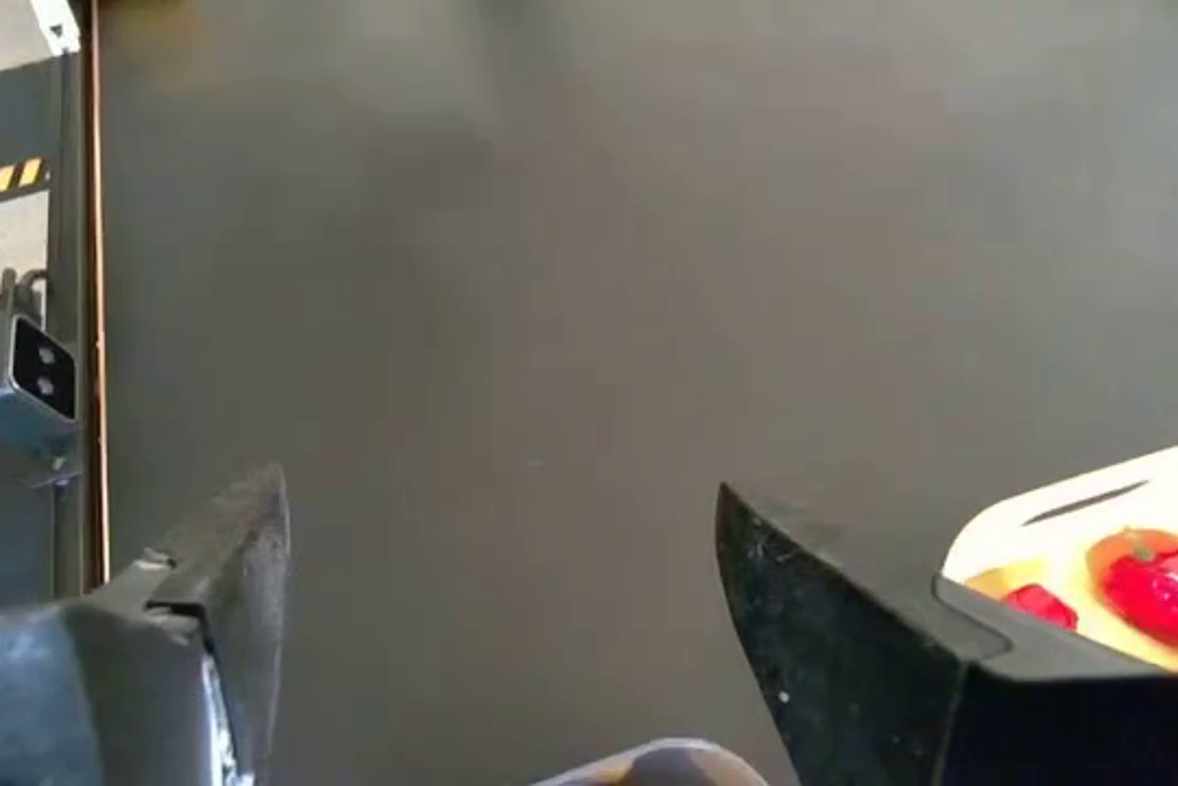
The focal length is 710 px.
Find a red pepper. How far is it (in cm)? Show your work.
Location: (1144, 586)
Endpoints: (1145, 549), (1145, 632)
Apparent size = 632 - 549 = 83 px
Physical size: about 2.8 cm
Depth = focal length * physical size / apparent size = 710 * 2.8 / 83 = 24.0 cm
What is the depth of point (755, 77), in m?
0.42
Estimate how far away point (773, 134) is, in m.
0.40
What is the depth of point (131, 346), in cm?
37.3
